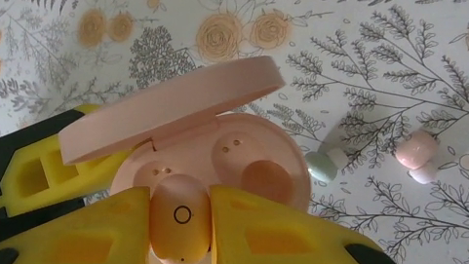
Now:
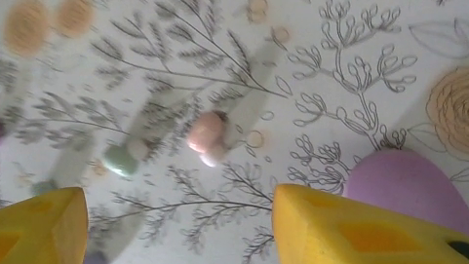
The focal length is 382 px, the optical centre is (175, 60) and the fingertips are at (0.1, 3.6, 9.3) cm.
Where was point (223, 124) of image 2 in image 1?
[436, 144]
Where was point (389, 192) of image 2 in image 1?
out of view
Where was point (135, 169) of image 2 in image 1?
[332, 175]
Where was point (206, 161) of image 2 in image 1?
[416, 177]
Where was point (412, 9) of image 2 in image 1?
out of view
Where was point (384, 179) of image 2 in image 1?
out of view
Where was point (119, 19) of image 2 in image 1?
[318, 37]
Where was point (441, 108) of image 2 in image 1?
out of view
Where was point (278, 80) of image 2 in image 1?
out of view
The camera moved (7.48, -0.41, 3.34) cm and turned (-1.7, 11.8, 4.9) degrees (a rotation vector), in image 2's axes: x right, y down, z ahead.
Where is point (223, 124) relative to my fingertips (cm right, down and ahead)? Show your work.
In image 1: (436, 144)
Lens distortion: small
Without the rotation = (436, 144) rotated by (1.7, -11.8, -4.9) degrees = (338, 107)
Parallax in x = 338 - 223 = 115 px
Pixels from centre = 338 - 175 = 163 px
Depth = (focal length * move right - pixels from centre * move ahead) / parallax = (382 * 7.48 - 163 * 3.34) / 115 = (2857.36 - 544.42) / 115 = 2312.94 / 115 = 20.1 cm
Right of the camera = (x - centre x) * depth / focal length = (223 - 175) * 20.1 / 382 = 2.5 cm
Down from the camera = (y - centre y) * depth / focal length = (124 - 60) * 20.1 / 382 = 3.4 cm
From the fingertips = (right, down, depth) - fingertips = (2.5, 3.4, 20.1) - (0.1, 3.6, 9.3) = (2.4, -0.2, 10.8) cm
Between the fingers? no
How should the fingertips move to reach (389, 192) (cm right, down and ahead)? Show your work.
In image 1: out of view, so can't triangulate
Estimated depth: about 14.7 cm
Right of the camera = (x - centre x) * depth / focal length = (389 - 175) * 14.7 / 382 = 8.2 cm
Down from the camera = (y - centre y) * depth / focal length = (192 - 60) * 14.7 / 382 = 5.1 cm
From the fingertips = (right, down, depth) - fingertips = (8.2, 5.1, 14.7) - (0.1, 3.6, 9.3) = (8.1, 1.5, 5.4) cm
Between the fingers? no
